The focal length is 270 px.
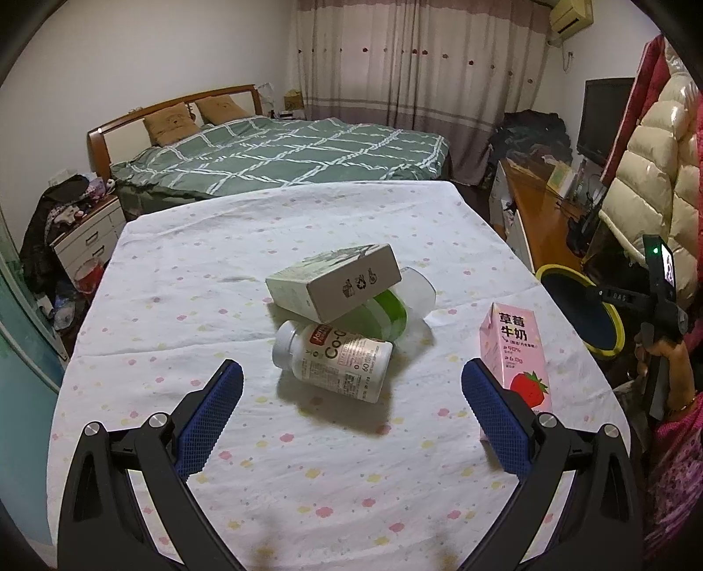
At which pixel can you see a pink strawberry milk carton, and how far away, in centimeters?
[518, 346], 19.1 centimeters

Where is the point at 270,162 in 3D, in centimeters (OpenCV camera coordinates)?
(-38.9, -63.2, 120.4)

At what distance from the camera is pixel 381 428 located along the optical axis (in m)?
0.183

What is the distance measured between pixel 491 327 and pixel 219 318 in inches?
10.43

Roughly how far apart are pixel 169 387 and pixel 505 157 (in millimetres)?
2407

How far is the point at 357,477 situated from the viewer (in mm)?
154

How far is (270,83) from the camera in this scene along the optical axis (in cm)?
247.6

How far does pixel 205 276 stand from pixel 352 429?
245 millimetres

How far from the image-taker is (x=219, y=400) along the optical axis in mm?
86

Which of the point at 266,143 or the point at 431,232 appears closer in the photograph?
the point at 431,232

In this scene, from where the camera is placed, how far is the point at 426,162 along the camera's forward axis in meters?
1.244

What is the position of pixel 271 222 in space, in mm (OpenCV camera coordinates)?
(-118, -103, 394)

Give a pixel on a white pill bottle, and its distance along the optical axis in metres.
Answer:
(334, 360), 0.179 metres

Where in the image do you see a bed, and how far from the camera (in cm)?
[285,153], 133.1 cm

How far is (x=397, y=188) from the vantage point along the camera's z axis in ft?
1.509

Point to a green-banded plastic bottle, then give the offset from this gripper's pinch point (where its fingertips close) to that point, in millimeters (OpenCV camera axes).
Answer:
[395,308], offset (37, -20, 83)

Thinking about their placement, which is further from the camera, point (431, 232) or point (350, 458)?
point (431, 232)

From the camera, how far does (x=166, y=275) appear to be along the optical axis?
11.73 inches

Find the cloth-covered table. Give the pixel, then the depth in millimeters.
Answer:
(220, 263), 318 millimeters

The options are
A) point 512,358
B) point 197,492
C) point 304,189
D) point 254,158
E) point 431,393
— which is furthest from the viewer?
point 254,158

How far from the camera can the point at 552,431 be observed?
5.7cm

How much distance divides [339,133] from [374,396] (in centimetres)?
198.0

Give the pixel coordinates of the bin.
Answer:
(584, 308)
